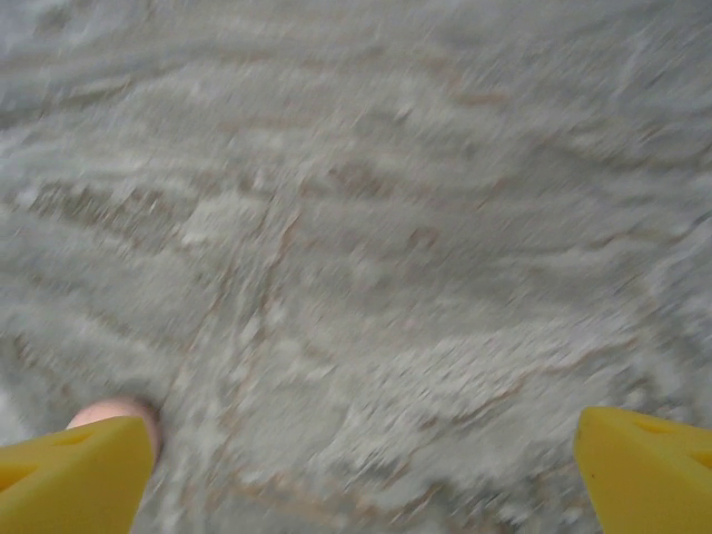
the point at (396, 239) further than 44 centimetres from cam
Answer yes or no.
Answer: No
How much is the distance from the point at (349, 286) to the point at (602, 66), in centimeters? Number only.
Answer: 18.9
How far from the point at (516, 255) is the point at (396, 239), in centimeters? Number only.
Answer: 6.2
